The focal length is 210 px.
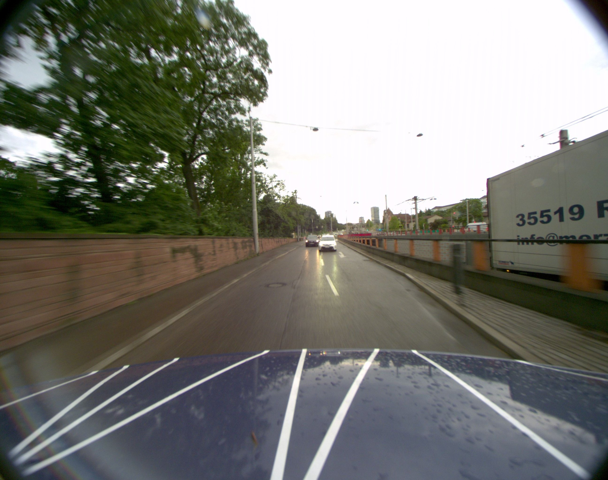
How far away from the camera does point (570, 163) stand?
4.61 metres

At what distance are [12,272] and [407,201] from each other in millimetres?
44251

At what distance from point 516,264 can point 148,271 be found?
398 inches

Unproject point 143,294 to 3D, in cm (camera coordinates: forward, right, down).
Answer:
(547, -415, 132)

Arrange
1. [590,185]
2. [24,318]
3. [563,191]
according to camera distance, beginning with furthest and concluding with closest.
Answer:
[563,191] → [590,185] → [24,318]

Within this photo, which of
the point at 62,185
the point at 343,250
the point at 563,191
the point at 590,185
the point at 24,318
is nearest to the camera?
the point at 24,318

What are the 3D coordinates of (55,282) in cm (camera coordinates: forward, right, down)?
(360, -421, 67)

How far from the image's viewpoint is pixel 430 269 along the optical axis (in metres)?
7.18

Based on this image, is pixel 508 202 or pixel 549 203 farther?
pixel 508 202

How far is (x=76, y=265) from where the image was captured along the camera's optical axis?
13.0 ft

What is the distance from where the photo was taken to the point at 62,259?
12.3ft

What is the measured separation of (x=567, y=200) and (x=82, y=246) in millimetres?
10049

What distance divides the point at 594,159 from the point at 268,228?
26.4 metres

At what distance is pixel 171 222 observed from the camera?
382 inches

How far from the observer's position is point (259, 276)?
940 cm

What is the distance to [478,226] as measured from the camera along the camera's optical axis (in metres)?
7.32

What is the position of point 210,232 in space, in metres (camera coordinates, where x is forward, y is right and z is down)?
(11.94, -5.31, -0.56)

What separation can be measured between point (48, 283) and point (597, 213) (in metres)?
10.0

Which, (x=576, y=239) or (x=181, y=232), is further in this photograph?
(x=181, y=232)

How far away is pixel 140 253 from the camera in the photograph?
18.3ft

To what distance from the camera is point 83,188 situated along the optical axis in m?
8.88

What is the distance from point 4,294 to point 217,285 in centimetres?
474

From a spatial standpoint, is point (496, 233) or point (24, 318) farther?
point (496, 233)
